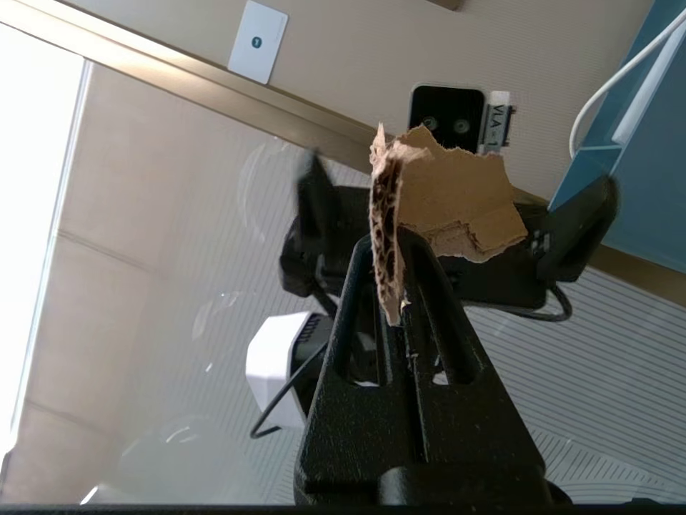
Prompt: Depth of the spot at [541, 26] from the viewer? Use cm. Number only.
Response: 55.2

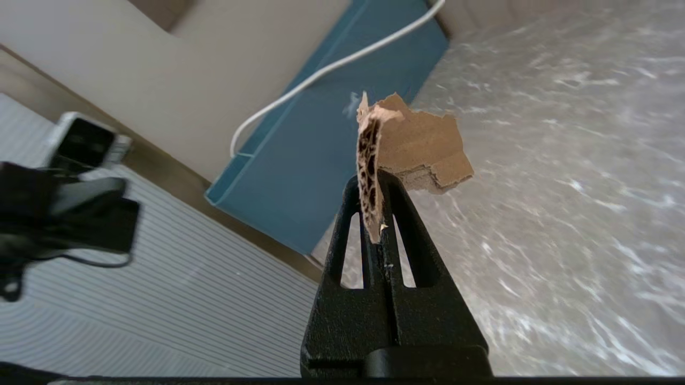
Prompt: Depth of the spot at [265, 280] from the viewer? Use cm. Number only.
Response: 81.7

